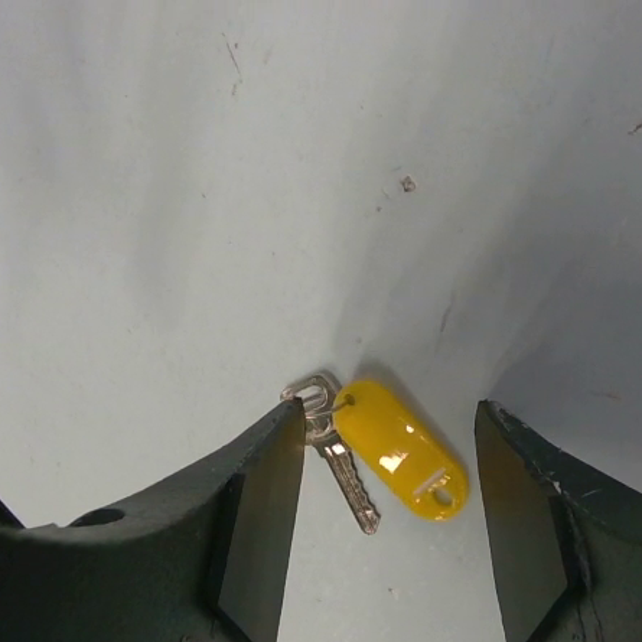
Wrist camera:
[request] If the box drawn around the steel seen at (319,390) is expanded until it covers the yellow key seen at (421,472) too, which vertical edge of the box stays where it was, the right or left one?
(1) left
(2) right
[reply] 1
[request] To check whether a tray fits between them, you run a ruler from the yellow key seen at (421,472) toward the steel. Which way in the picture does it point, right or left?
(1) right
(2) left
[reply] 2
